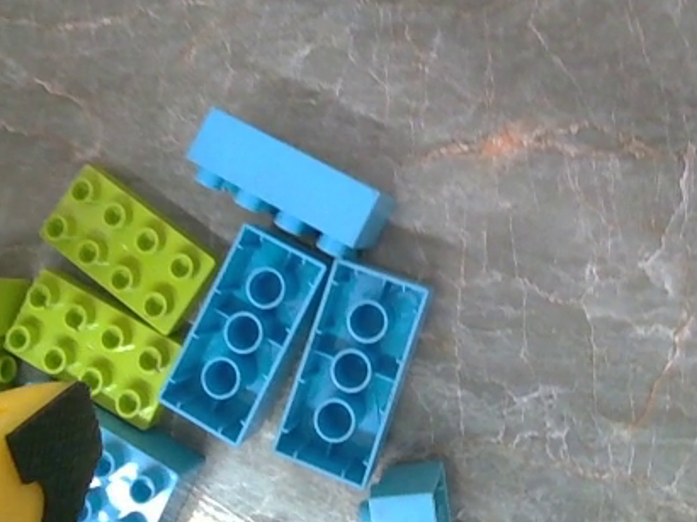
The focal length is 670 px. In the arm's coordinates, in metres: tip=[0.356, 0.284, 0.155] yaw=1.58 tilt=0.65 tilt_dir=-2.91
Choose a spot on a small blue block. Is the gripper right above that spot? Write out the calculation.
Small blue block: at (252, 327)
Where the gripper would land: (478, 337)
Error right in the image ~ -0.074 m
Error up in the image ~ 0.004 m
Image right, in the arm's axes = (cos(yaw), sin(yaw)) = (cos(1.58), sin(1.58)) = (-0.009, 1.000)
Image up, in the arm's axes = (-sin(yaw), cos(yaw)) = (-1.000, -0.009)
Move = error right * image right + error up * image up = -0.074 * (-0.009, 1.000) + 0.004 * (-1.000, -0.009) = (-0.003, -0.074) m
Target = tip + move = (0.356, 0.284) + (-0.003, -0.074) = (0.353, 0.210) m
Length of the move = sqrt((-0.003)**2 + (-0.074)**2) = 0.074 m
Lined up (within 0.02 m)? 0.074 >= 0.02, so no
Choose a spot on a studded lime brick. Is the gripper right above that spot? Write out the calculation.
Studded lime brick: at (101, 225)
Where the gripper would land: (478, 337)
Error right in the image ~ -0.134 m
Error up in the image ~ 0.038 m
Image right, in the arm's axes = (cos(yaw), sin(yaw)) = (cos(1.58), sin(1.58)) = (-0.009, 1.000)
Image up, in the arm's axes = (-sin(yaw), cos(yaw)) = (-1.000, -0.009)
Move = error right * image right + error up * image up = -0.134 * (-0.009, 1.000) + 0.038 * (-1.000, -0.009) = (-0.037, -0.134) m
Target = tip + move = (0.356, 0.284) + (-0.037, -0.134) = (0.319, 0.150) m
Length of the move = sqrt((-0.037)**2 + (-0.134)**2) = 0.139 m
Lined up (within 0.02 m)? 0.139 >= 0.02, so no
